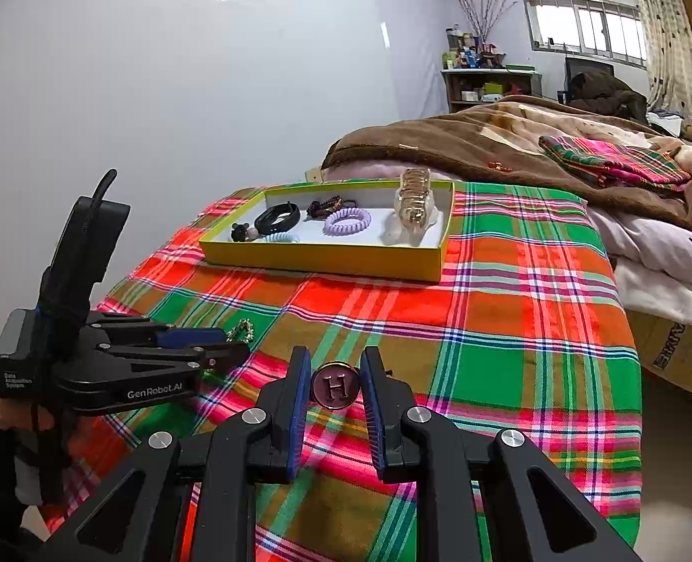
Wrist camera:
The real-world distance between the surface at (582,380) and the surface at (324,335) is approximately 7.2 inches.
The vector from the surface at (134,171) to the surface at (338,147) has a length of 27.2 inches.
The camera is separated from the surface at (382,538) by 4.2 inches.
As the crow flies, the surface at (382,538) to the surface at (368,530) is 0.3 inches.
The surface at (349,62) sits 50.6 inches from the camera.
The scene depth at the surface at (134,171) is 31.2 inches.
